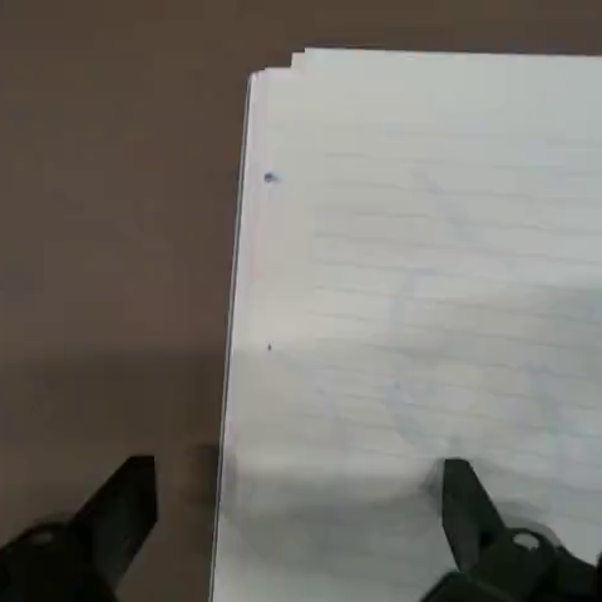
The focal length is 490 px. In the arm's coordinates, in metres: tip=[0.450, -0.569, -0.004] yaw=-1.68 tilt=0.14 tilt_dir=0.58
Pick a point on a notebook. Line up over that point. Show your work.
Notebook: pixel (479, 272)
Spot straight below the gripper: (301, 465)
Offset right in the picture ≈ 0.055 m
Offset up in the picture ≈ 0.061 m
Picture right, in the arm's axes = (cos(yaw), sin(yaw)) = (cos(-1.68), sin(-1.68)) = (-0.109, -0.994)
Picture up, in the arm's axes = (-sin(yaw), cos(yaw)) = (0.994, -0.109)
Move = offset right * picture right + offset up * picture up = 0.055 * (-0.109, -0.994) + 0.061 * (0.994, -0.109) = (0.055, -0.061) m
New position = tip + move = (0.450, -0.569) + (0.055, -0.061) = (0.505, -0.630) m
Length of the move = sqrt(0.055^2 + (-0.061)^2) = 0.082 m
Already lined up (within 0.02 m)? 0.082 >= 0.02, so no
